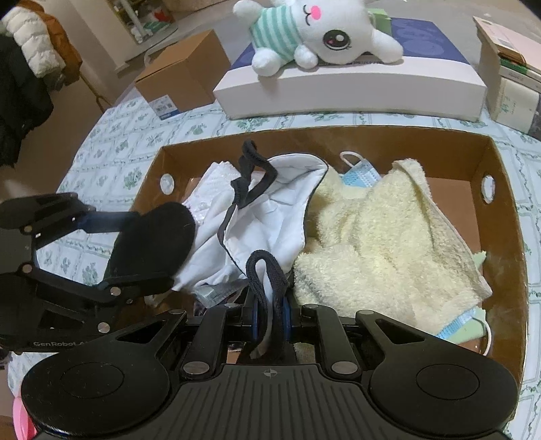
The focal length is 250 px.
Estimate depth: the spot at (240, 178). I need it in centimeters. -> 15.4
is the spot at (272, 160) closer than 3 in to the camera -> No.
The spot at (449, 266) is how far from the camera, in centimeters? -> 13.8
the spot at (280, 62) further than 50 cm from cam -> No.
